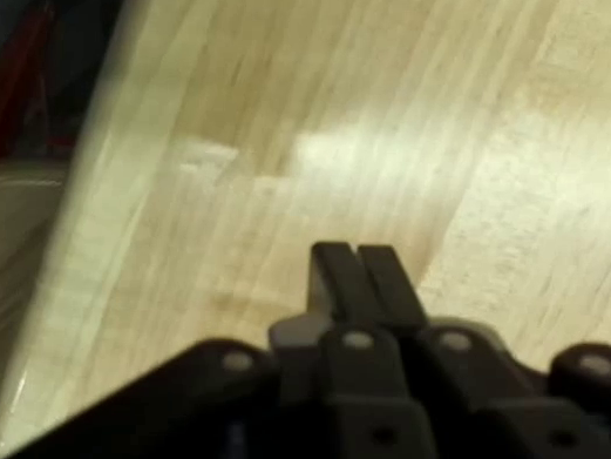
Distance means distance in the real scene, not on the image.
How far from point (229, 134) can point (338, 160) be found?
2.9 centimetres

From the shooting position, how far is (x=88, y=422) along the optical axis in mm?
104

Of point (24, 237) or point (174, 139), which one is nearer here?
point (174, 139)

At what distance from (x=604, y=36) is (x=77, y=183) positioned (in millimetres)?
137

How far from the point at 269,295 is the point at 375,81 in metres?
0.064

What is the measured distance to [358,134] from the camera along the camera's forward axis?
22.2cm

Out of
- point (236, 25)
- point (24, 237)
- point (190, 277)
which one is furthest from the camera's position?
point (24, 237)

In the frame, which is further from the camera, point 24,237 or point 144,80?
point 24,237

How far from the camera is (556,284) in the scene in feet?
0.805

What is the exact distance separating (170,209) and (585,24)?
0.113 metres

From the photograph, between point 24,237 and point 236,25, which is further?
point 24,237

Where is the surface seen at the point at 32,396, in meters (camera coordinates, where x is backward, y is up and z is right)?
(-0.235, -0.047, -0.077)

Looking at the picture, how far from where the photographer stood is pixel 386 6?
0.212 meters

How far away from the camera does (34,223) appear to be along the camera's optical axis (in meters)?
0.561

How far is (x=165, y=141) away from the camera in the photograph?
0.706ft

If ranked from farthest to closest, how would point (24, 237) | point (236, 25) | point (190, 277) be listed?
point (24, 237)
point (190, 277)
point (236, 25)

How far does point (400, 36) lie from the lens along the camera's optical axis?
0.704 ft

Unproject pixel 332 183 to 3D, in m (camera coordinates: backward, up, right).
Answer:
(-0.225, 0.012, 0.007)

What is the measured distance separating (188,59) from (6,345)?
439 millimetres

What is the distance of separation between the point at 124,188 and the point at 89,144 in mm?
14

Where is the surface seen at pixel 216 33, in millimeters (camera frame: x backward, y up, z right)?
(-208, 48, -22)

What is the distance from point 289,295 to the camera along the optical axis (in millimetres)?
235

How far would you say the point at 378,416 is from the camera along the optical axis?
103mm
